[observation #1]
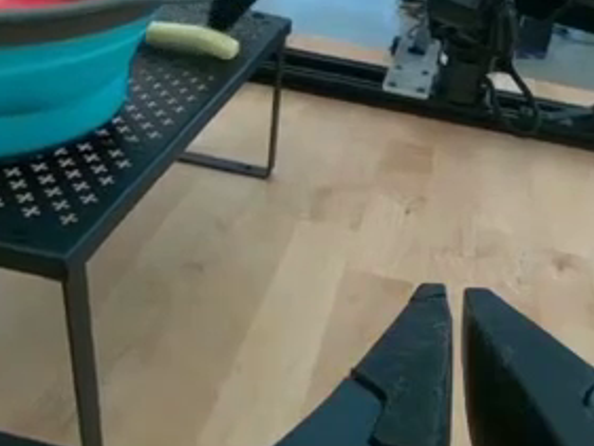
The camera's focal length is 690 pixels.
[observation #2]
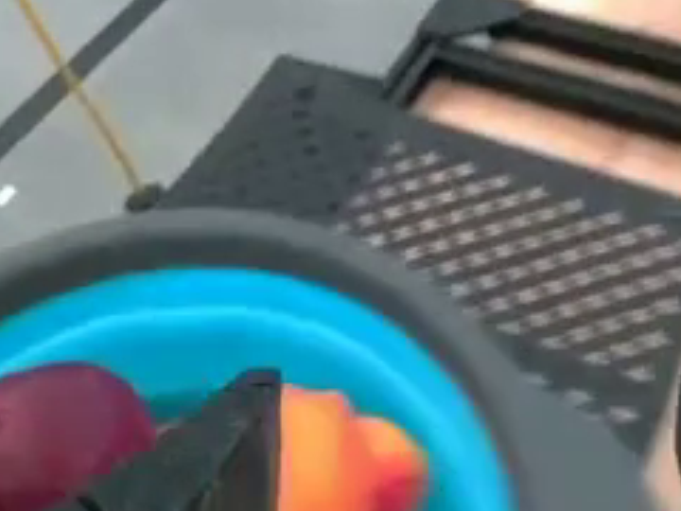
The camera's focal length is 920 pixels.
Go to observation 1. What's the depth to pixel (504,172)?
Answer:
~25.0 inches.
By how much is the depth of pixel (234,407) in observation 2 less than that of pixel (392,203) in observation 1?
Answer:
18.7 inches.
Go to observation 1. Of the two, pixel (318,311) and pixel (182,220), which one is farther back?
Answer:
Pixel (182,220).
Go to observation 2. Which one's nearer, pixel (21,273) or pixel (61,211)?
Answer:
Pixel (21,273).
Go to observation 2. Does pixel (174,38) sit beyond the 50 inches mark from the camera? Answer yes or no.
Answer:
Yes.
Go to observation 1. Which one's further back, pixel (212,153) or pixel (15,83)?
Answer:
Pixel (212,153).
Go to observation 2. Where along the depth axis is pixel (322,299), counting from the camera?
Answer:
~10.5 inches.
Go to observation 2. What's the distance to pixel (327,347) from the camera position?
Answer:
~10.5 inches.
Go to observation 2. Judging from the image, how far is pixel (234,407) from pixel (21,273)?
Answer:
~7.4 inches.
